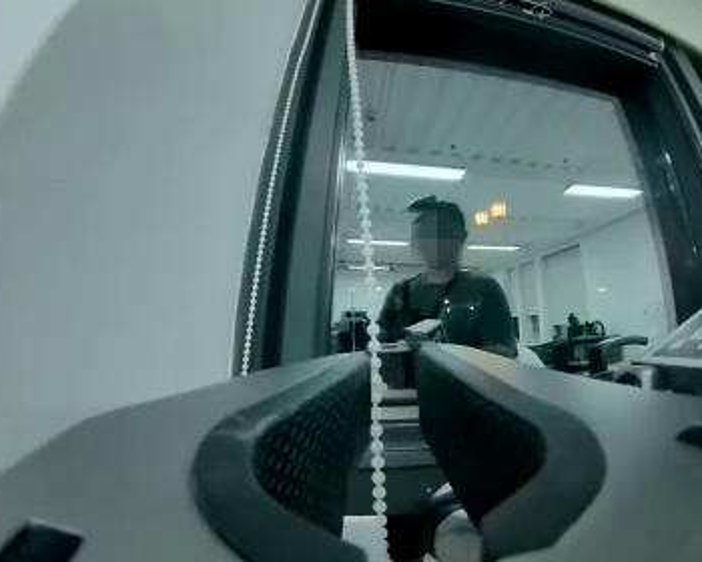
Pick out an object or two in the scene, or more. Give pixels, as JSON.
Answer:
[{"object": "chain", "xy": [364, 199]}]

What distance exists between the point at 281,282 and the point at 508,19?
63.5cm

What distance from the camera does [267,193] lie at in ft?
0.956

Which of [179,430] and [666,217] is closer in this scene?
[179,430]

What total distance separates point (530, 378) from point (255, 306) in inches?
9.70

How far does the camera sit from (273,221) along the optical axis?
291 mm

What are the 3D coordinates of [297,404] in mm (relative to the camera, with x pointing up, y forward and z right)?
(-31, 76, -13)

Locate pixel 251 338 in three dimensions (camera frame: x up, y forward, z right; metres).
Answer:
(-0.054, 0.280, -0.090)

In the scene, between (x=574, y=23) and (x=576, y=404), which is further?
(x=574, y=23)

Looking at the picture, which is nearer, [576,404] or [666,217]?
[576,404]

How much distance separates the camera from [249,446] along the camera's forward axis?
0.197 feet

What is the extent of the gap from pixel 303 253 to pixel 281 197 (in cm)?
6.4

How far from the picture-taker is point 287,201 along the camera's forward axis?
1.042 feet

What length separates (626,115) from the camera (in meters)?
0.520

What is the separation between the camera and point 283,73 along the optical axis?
303mm

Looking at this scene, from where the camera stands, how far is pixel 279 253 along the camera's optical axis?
0.314 meters

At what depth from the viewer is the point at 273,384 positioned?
0.087 meters

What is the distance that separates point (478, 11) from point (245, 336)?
25.87 inches
